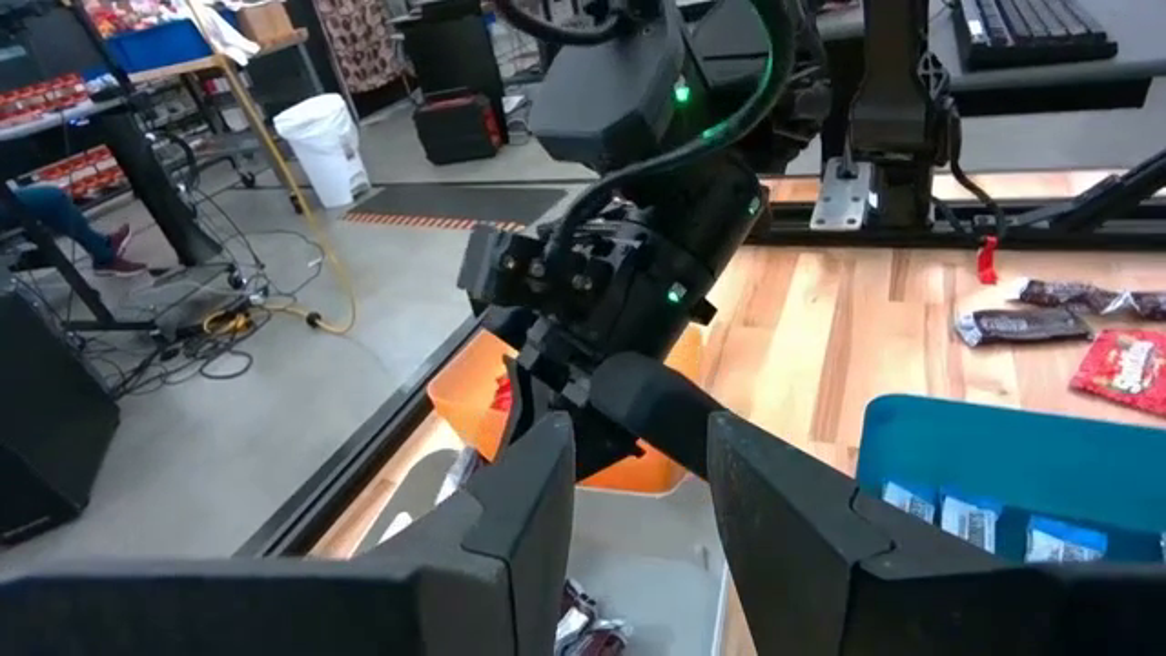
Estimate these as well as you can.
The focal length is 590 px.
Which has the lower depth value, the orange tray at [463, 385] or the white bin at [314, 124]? the orange tray
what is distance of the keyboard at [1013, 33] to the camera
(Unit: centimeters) 79.1 cm
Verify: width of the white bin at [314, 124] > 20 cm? yes
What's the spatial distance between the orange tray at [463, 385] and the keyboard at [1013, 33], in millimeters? 870 mm
